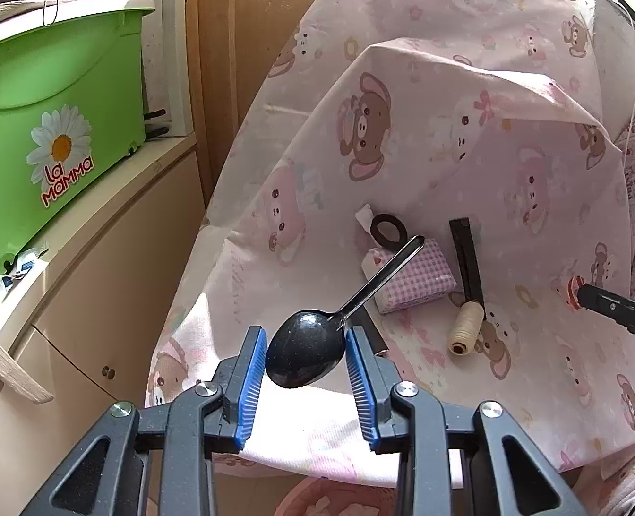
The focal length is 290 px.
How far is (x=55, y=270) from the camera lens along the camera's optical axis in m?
0.230

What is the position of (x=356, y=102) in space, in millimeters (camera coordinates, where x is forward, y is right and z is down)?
(227, 35, -136)

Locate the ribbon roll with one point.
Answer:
[571, 291]

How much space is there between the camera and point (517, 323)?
0.784ft

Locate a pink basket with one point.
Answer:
(296, 492)

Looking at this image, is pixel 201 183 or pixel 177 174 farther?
pixel 201 183

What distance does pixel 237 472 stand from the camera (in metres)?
0.325

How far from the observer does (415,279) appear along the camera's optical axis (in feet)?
0.766

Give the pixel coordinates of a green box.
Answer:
(22, 142)

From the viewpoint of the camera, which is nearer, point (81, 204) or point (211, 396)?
point (211, 396)

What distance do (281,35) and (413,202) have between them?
491 millimetres

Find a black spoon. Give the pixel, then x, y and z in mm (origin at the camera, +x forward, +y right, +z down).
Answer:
(305, 357), at (119, -5, 43)

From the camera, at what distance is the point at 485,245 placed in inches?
10.35

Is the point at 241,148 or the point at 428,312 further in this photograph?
the point at 241,148

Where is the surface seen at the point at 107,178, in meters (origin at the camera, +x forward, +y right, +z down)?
(0.346, -0.320, -0.123)

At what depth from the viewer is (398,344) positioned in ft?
0.723

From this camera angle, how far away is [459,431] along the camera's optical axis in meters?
0.064

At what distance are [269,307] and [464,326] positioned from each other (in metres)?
0.161

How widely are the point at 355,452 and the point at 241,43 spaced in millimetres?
700

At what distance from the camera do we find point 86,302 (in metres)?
0.290

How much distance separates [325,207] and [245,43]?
1.648 feet
